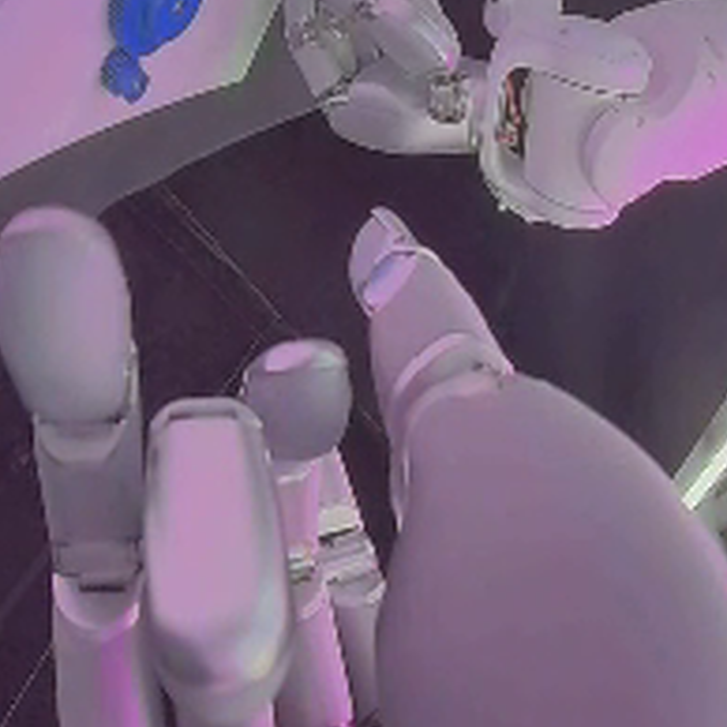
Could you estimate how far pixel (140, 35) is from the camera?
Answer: From where the picture was taken, pixel (140, 35) is about 9.3in away.
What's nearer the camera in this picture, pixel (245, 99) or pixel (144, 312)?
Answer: The nearer to the camera, of pixel (245, 99) and pixel (144, 312), is pixel (245, 99).
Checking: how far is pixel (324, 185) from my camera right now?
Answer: In camera coordinates, pixel (324, 185) has a depth of 42.4in.
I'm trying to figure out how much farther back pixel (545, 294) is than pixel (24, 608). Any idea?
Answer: From the viewpoint, pixel (545, 294) is farther than pixel (24, 608) by approximately 19.0in.
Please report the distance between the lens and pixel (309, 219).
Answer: Pixel (309, 219) lies at roughly 43.0in from the camera.
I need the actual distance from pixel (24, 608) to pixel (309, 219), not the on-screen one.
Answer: The distance separating pixel (24, 608) and pixel (309, 219) is roughly 31.5in.
